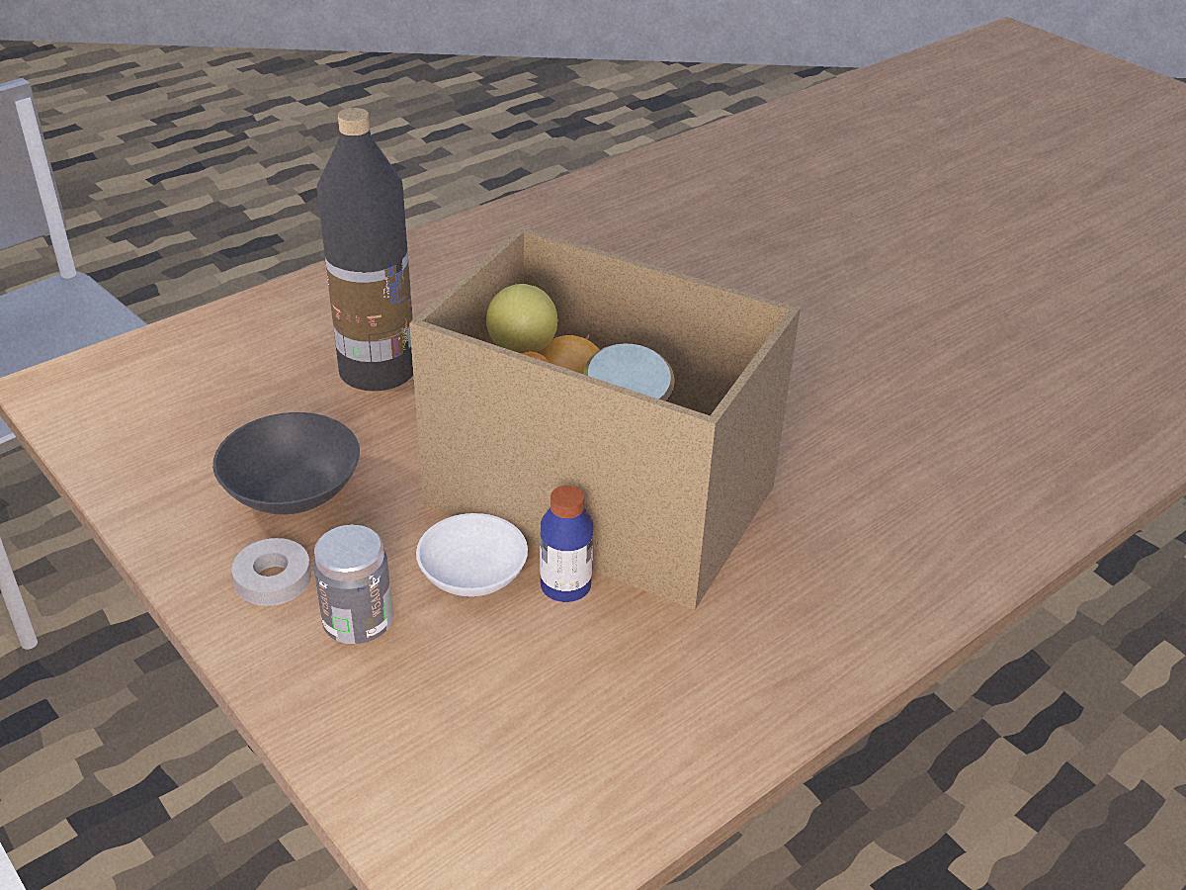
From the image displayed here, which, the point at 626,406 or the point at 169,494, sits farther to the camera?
the point at 169,494

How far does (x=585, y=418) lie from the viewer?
1135 mm

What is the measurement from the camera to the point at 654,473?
1132mm

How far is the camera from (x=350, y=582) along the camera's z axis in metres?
1.113

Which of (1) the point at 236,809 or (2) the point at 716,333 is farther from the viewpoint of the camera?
(1) the point at 236,809

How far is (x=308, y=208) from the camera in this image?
3.672m

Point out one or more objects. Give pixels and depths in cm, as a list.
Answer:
- bottle [566, 546]: 116.5 cm
- bowl [471, 554]: 125.1 cm

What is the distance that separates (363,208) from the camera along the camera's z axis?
1312mm

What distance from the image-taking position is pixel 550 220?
1.765 m

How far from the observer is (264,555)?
122.4 centimetres

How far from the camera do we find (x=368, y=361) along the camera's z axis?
1.430m

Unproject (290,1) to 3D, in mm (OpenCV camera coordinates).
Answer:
(-1033, -1512, 4429)

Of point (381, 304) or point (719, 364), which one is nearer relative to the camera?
point (719, 364)

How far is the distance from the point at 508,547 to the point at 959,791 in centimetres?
127.1

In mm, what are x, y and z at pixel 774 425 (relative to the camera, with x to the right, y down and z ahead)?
(176, -19, 1262)

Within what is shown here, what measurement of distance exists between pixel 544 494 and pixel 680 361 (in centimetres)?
20.5

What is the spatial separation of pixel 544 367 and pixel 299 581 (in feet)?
1.015

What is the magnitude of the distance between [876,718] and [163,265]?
9.056ft
